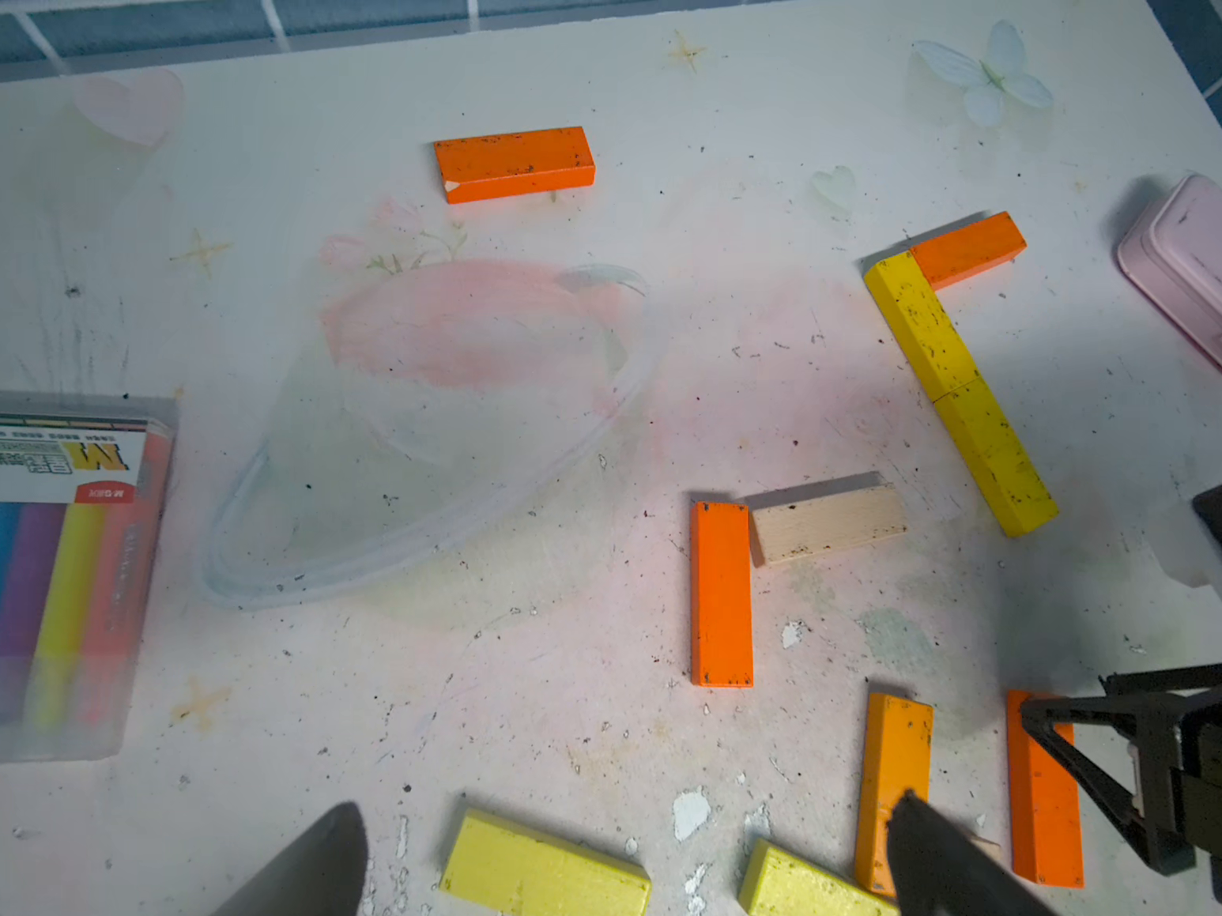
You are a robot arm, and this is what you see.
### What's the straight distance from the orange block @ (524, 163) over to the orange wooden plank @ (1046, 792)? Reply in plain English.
The vector from the orange block @ (524, 163) to the orange wooden plank @ (1046, 792) has a length of 43.1 centimetres.

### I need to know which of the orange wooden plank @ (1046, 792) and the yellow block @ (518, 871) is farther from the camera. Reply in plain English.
From the camera's viewpoint, the farther of the orange wooden plank @ (1046, 792) and the yellow block @ (518, 871) is the orange wooden plank.

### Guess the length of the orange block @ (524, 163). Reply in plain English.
The longest visible dimension of the orange block @ (524, 163) is 8.7 centimetres.

